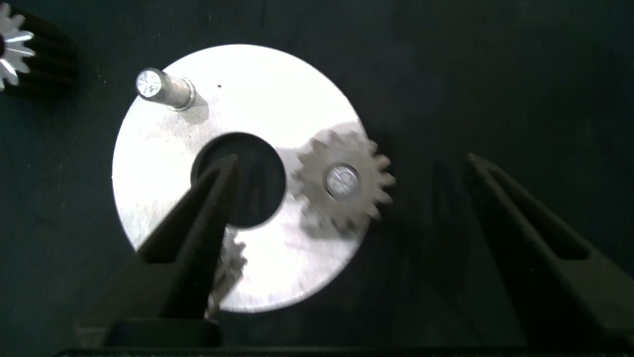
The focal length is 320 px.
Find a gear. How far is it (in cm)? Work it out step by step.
Location: (342, 178)
Edge pixels: (299, 158), (390, 203)
Apparent size = √((390 - 299)² + (203 - 158)²) = 102 px
Real size ≈ 4.3 cm
Depth = focal length × real size / apparent size = 320 × 4.3 / 102 = 13.5 cm
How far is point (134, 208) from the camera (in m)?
0.172
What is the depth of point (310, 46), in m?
0.167
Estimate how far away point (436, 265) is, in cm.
16.9
